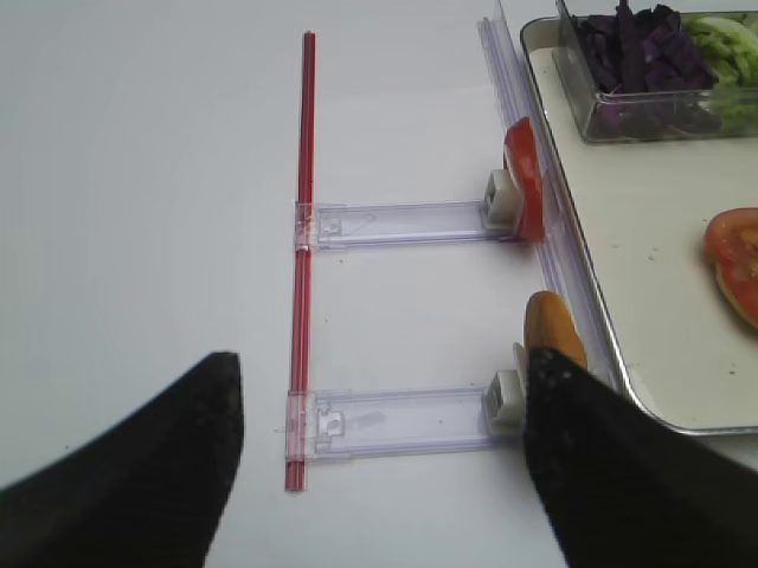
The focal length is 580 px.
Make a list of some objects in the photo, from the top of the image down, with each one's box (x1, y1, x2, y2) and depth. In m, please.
clear plastic container: [554, 0, 758, 143], 0.437 m
purple cabbage: [573, 0, 720, 137], 0.466 m
green lettuce: [686, 14, 758, 134], 0.475 m
white tray: [522, 20, 758, 434], 0.417 m
red rod: [285, 32, 316, 492], 0.319 m
tomato slice: [505, 117, 545, 243], 0.366 m
white plastic block: [484, 169, 523, 228], 0.382 m
clear plastic rail: [295, 201, 514, 251], 0.413 m
white plastic block: [484, 370, 526, 435], 0.297 m
clear plastic rail: [287, 387, 507, 462], 0.333 m

